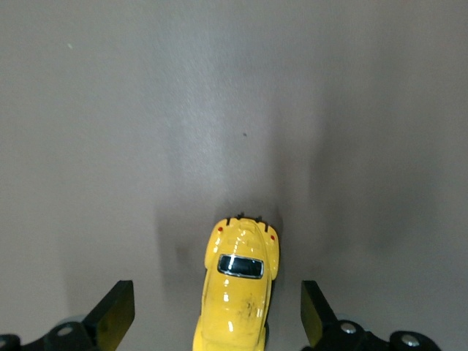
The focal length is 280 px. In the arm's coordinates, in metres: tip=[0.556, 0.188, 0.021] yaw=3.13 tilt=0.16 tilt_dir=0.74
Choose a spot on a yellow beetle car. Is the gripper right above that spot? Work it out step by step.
Yellow beetle car: pixel (243, 248)
Spot straight below the gripper: (218, 285)
Error right in the picture ≈ 0.015 m
Error up in the picture ≈ 0.021 m
Picture right, in the arm's axes = (cos(yaw), sin(yaw)) = (cos(3.13), sin(3.13)) = (-1.000, 0.012)
Picture up, in the arm's axes = (-sin(yaw), cos(yaw)) = (-0.012, -1.000)
Move = error right × picture right + error up × picture up = 0.015 × (-1.000, 0.012) + 0.021 × (-0.012, -1.000) = (-0.015, -0.021) m
Target = tip + move = (0.556, 0.188) + (-0.015, -0.021) = (0.541, 0.167) m
Length of the move = √((-0.015)² + (-0.021)²) = 0.026 m
Lined up (within 0.02 m)? 0.026 ≥ 0.02, so no
